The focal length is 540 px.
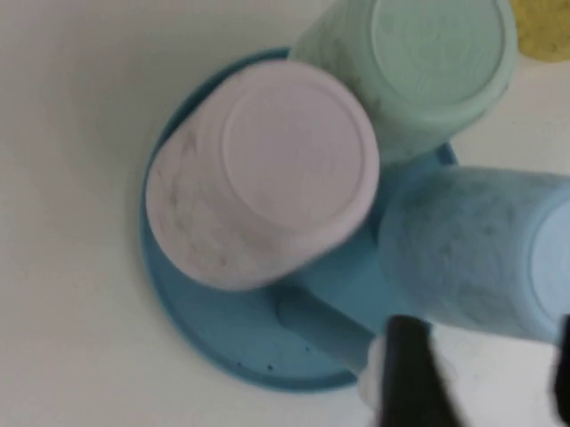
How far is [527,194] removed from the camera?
19.6cm

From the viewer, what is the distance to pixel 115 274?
29.5 cm

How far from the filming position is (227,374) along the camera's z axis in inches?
12.02

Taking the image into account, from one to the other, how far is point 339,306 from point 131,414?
0.131 m

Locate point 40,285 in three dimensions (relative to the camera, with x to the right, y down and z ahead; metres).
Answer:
(-0.127, 0.034, 0.285)

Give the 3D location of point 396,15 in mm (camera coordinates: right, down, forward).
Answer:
(39, -70, 185)

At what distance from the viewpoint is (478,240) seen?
20.7cm

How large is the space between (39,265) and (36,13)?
13.5cm

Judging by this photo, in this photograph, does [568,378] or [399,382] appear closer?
[399,382]

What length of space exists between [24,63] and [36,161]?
2.06 inches

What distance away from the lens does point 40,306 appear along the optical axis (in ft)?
0.934

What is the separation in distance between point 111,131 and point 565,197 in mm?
224

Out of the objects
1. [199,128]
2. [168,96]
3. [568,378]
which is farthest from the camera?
[168,96]

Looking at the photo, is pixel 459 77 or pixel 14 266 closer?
pixel 459 77

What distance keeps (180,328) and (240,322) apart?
3.3 cm

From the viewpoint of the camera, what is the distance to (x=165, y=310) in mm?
294

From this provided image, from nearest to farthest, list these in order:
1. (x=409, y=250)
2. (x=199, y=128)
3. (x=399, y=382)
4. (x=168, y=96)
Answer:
(x=399, y=382), (x=199, y=128), (x=409, y=250), (x=168, y=96)

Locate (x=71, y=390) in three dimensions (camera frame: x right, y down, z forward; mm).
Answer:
(-111, 90, 287)

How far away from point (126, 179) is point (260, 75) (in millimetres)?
157

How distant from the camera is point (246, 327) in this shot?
306 millimetres

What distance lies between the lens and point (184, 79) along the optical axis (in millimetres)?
308

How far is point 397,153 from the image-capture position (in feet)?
0.743

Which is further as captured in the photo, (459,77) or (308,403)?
(308,403)
